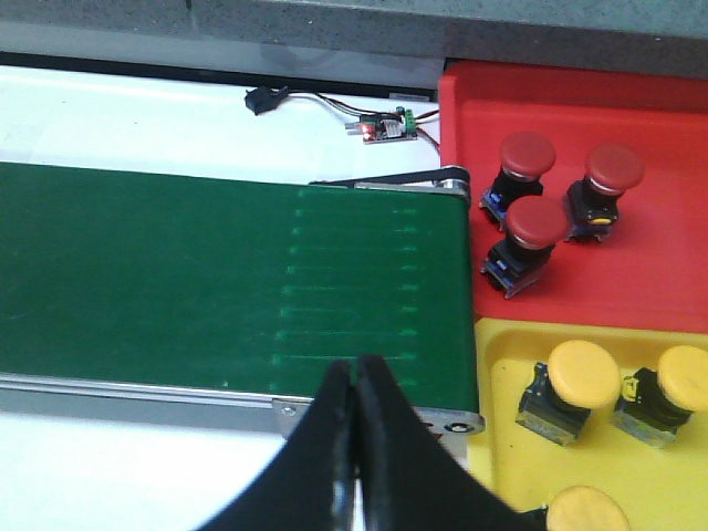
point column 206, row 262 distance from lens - 33 centimeters
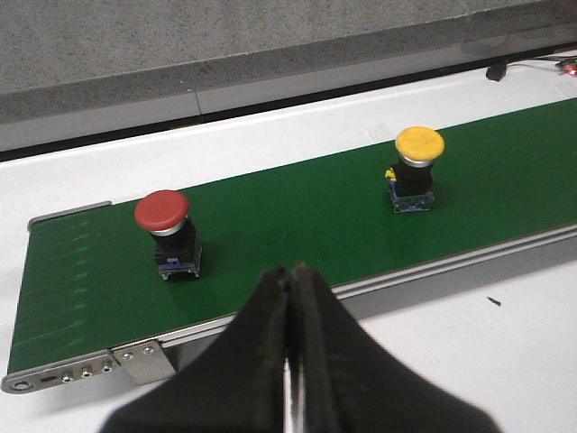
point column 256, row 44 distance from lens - 56 centimeters
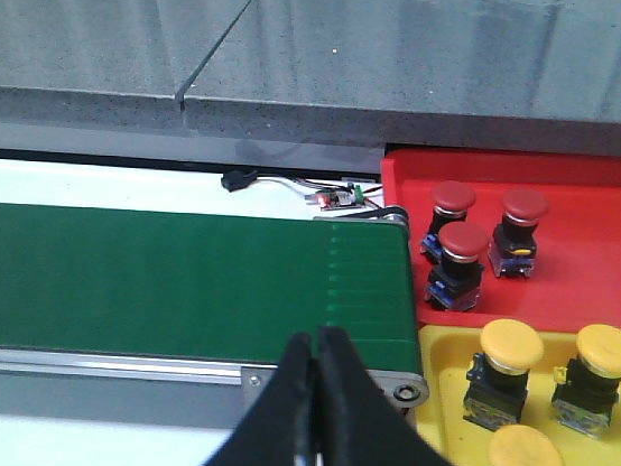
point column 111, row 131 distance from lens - 62 centimeters
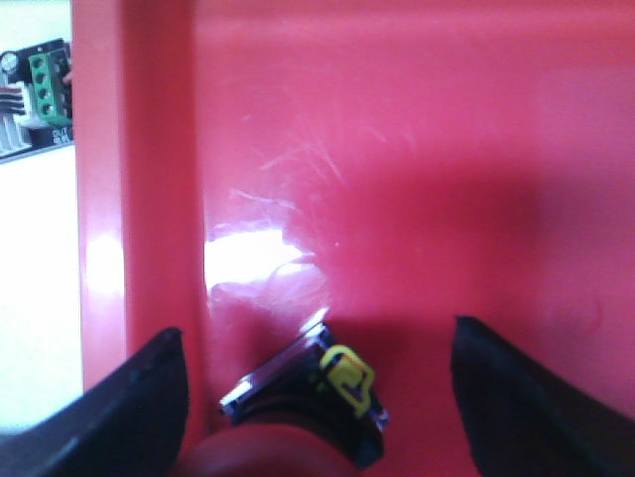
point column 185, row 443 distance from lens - 15 centimeters
